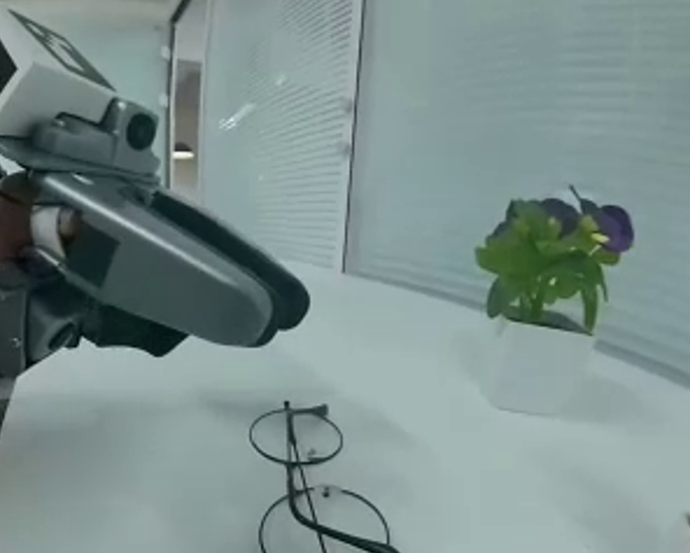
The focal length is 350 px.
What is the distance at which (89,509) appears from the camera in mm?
113

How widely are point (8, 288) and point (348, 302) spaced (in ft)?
1.468

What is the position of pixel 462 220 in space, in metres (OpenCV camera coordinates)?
(0.197, -0.100, 0.608)

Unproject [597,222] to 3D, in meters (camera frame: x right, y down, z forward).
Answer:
(0.156, -0.042, 0.204)

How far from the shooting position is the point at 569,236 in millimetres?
220

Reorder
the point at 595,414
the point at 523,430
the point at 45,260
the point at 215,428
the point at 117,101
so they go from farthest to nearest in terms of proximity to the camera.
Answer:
1. the point at 595,414
2. the point at 523,430
3. the point at 215,428
4. the point at 117,101
5. the point at 45,260

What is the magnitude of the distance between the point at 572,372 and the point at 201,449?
245mm

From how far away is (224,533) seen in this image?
113 millimetres

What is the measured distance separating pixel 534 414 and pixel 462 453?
0.088 meters

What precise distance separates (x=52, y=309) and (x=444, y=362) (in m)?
0.301

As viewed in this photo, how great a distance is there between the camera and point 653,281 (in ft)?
1.243

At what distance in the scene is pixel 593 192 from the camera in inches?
17.38

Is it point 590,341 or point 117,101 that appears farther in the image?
point 590,341

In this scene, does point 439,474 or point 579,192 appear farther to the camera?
point 579,192

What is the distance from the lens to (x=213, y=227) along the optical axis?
17.4cm

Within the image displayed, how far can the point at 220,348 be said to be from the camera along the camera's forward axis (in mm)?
318

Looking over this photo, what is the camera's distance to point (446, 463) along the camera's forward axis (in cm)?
17.1

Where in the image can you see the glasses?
(322, 526)
